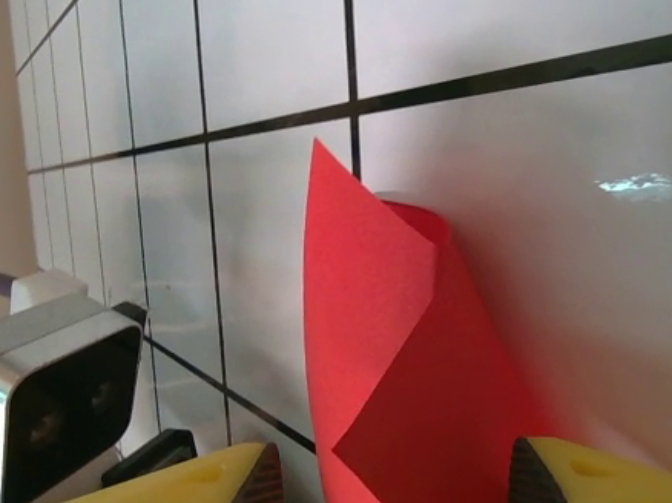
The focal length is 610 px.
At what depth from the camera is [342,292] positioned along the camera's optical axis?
0.126 meters

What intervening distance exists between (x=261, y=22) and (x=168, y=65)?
0.088m

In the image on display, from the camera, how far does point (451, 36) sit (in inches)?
4.75

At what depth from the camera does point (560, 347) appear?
10.6 cm

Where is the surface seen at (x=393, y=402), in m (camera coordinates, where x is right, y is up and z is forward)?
(0.010, -0.026, 0.103)

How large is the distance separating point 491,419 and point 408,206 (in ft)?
0.167

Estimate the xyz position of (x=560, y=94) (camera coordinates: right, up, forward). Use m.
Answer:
(0.038, 0.027, 0.100)

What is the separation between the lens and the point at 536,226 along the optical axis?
0.108 m

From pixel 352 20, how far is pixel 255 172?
0.069 meters

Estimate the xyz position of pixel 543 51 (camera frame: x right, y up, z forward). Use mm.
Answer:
(36, 35, 102)

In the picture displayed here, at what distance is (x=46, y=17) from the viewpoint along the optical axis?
0.475 meters

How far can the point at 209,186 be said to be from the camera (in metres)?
0.239

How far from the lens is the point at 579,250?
10.1 centimetres

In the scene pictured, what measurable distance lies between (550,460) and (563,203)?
4.5cm

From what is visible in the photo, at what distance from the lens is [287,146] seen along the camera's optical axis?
0.182 m

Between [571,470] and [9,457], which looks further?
[9,457]

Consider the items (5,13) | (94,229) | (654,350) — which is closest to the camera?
(654,350)

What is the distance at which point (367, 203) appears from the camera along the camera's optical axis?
0.382ft

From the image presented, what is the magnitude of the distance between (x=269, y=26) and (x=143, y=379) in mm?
237

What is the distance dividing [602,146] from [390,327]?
51 millimetres

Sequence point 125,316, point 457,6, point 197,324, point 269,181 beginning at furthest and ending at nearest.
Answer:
point 197,324 → point 269,181 → point 125,316 → point 457,6

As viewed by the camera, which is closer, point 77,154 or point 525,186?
point 525,186

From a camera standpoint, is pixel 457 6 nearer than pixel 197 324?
Yes
